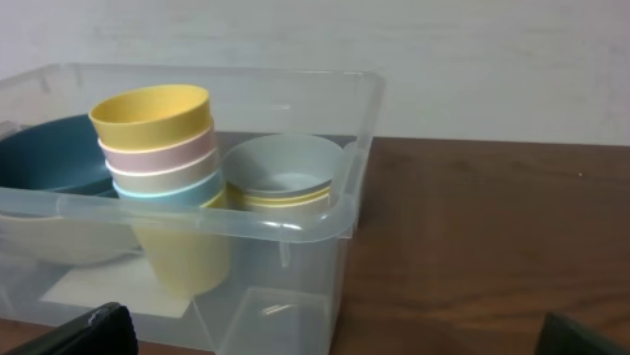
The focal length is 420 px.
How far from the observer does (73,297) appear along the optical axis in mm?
300

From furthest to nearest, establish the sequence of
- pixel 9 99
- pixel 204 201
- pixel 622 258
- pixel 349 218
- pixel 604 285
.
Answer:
pixel 9 99 > pixel 622 258 > pixel 604 285 > pixel 204 201 > pixel 349 218

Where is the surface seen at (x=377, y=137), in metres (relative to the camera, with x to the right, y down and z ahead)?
(0.092, -0.057, 0.614)

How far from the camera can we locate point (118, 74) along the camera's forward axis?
0.478m

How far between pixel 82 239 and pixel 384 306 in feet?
0.708

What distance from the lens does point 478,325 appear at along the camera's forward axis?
1.000ft

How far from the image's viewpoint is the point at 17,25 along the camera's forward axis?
631 mm

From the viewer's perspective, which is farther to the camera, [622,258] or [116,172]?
[622,258]

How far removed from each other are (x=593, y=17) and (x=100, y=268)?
583 millimetres

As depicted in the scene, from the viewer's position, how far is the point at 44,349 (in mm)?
76

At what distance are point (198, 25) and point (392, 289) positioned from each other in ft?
1.450

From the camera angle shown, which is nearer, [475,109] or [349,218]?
[349,218]

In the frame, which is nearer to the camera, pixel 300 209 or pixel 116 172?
pixel 116 172

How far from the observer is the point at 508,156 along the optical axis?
54.9 centimetres

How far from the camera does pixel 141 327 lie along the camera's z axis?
30.0cm

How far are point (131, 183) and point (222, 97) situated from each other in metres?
0.219

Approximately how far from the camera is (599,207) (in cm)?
43.4

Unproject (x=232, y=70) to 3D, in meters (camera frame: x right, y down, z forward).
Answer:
(-0.086, -0.112, 0.450)

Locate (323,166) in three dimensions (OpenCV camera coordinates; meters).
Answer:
(0.009, -0.011, 0.432)

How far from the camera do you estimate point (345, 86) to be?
1.415 feet

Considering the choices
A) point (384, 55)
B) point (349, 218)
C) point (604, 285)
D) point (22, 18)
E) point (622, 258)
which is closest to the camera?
point (349, 218)

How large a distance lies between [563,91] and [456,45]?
15.5 cm

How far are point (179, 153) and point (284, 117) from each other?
21.0 cm
